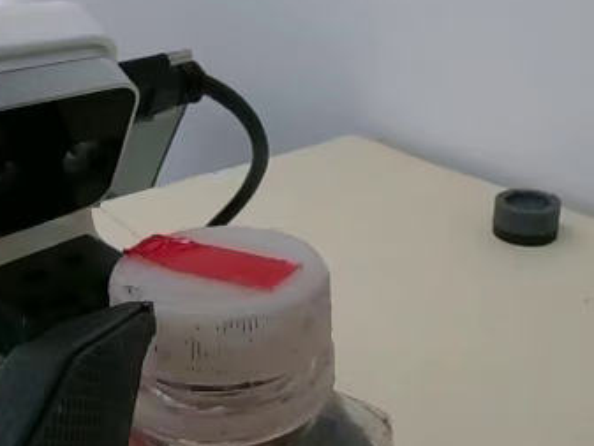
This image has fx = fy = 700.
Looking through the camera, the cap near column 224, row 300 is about 4.8 inches away.
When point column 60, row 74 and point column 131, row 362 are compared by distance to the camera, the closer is point column 131, row 362.
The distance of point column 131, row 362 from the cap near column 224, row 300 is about 1.2 inches.
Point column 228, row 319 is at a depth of 4.7 inches.
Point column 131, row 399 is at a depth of 3.6 inches.
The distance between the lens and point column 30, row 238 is 7.5 inches.
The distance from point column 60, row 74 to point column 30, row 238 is 2.2 inches.
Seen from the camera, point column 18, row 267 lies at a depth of 7.4 inches.
